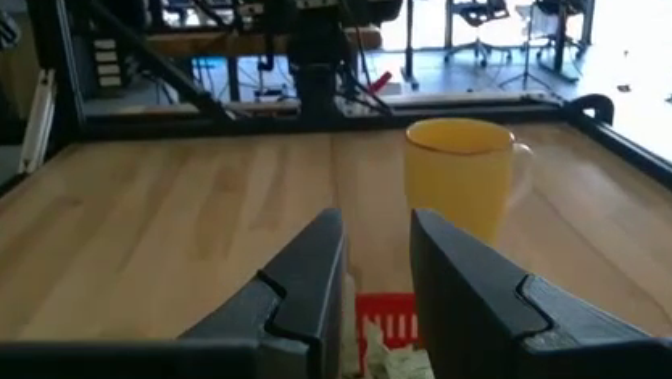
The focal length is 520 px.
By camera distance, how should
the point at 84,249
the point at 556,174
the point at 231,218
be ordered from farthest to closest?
the point at 556,174, the point at 231,218, the point at 84,249

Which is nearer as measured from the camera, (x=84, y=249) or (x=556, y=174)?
(x=84, y=249)

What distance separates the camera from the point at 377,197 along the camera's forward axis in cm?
55.5

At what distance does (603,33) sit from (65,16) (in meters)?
4.73

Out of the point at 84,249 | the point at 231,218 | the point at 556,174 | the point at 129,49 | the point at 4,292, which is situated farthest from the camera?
the point at 129,49

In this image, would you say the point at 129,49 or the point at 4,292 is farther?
the point at 129,49

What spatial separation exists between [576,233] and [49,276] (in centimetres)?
45.5

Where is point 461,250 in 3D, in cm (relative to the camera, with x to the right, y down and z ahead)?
(2.1, 1.0, 8.7)

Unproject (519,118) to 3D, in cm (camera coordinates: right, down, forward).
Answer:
(27.9, -10.8, 79.0)

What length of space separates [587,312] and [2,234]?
0.56 meters

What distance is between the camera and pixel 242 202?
55.7cm

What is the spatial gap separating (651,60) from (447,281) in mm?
5163

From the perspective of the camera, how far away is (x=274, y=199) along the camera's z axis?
0.56 meters

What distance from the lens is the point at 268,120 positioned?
75.5 centimetres

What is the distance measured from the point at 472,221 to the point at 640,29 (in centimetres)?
491.8

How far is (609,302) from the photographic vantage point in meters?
0.39

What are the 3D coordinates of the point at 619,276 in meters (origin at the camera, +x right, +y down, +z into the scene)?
(0.221, 0.067, 0.412)

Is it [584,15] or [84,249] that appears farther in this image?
[584,15]

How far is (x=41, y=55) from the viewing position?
72.0 centimetres

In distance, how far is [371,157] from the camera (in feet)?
2.19

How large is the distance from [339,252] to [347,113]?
0.70 metres

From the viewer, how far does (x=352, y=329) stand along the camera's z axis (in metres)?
0.29

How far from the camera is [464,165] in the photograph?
393 mm
